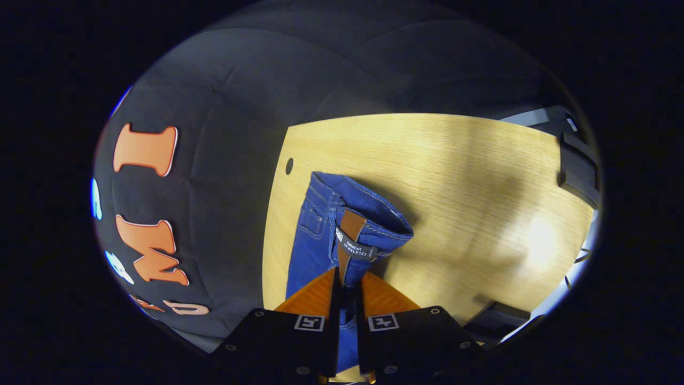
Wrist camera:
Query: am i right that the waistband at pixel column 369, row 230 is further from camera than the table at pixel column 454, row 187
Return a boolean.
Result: False
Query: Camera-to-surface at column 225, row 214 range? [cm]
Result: That's 54 centimeters.
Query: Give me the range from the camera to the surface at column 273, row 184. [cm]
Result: It's 64 centimeters away.
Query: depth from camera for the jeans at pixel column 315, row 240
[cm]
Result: It's roughly 31 centimeters from the lens.
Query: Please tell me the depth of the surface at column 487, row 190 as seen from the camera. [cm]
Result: The depth is 12 centimeters.
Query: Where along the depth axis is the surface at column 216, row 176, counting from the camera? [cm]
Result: I'd say 47 centimeters.
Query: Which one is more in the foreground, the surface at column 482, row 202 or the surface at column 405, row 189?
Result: the surface at column 482, row 202
